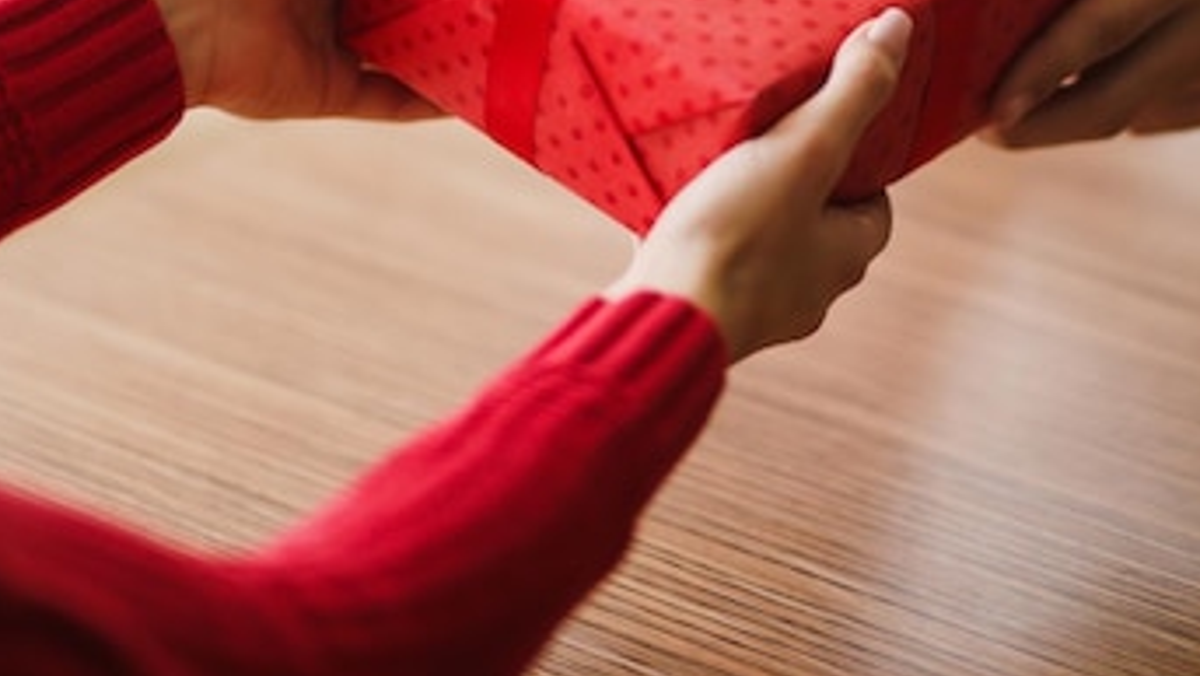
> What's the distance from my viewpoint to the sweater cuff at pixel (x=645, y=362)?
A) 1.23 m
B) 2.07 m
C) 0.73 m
A
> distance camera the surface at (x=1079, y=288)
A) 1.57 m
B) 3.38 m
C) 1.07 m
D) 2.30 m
A
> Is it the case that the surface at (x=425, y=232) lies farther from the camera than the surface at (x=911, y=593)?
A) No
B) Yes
B
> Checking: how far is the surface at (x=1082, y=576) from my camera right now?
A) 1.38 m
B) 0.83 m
A
